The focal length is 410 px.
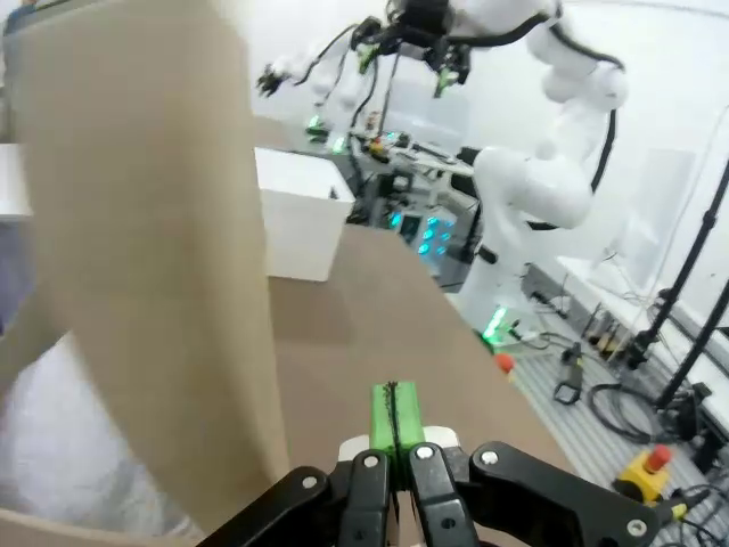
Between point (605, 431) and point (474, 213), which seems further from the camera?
point (474, 213)

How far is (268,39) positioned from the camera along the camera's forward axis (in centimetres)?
273.3

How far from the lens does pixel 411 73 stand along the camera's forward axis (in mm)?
2479

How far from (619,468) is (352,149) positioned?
2.380 m

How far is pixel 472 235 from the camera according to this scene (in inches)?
138.94

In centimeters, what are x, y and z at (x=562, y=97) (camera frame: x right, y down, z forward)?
(42.3, -39.7, 76.8)

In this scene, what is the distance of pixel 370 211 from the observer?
100.85 inches

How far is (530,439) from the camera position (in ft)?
1.464

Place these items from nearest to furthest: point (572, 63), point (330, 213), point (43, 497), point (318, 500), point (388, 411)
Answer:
point (318, 500) → point (388, 411) → point (43, 497) → point (330, 213) → point (572, 63)

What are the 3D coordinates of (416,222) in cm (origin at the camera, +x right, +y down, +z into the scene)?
(32.3, -37.8, 266.9)

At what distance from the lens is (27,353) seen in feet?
0.819

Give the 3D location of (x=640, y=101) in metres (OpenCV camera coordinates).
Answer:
(1.819, -1.187, 2.144)

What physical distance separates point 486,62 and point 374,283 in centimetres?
340.5

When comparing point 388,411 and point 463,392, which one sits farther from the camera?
point 463,392

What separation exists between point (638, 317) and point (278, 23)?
3.036 meters

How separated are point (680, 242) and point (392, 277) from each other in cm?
182.9

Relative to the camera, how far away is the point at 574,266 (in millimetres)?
1173

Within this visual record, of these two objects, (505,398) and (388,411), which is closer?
(388,411)

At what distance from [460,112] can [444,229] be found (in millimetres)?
831

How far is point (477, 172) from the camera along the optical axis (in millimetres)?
789

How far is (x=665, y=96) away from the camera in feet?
6.471

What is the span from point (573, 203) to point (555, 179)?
0.055 meters

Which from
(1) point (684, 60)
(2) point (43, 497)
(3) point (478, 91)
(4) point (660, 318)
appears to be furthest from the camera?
(3) point (478, 91)
